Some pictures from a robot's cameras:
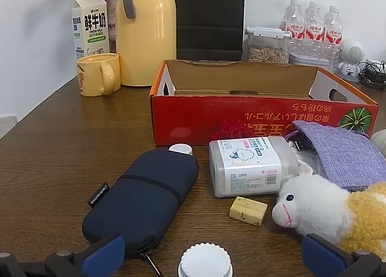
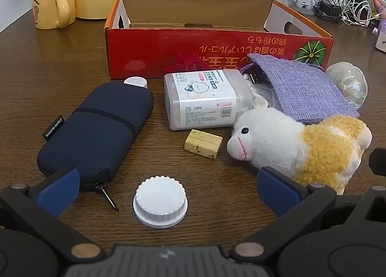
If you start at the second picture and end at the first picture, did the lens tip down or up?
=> Up.
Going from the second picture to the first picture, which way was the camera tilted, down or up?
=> Up.
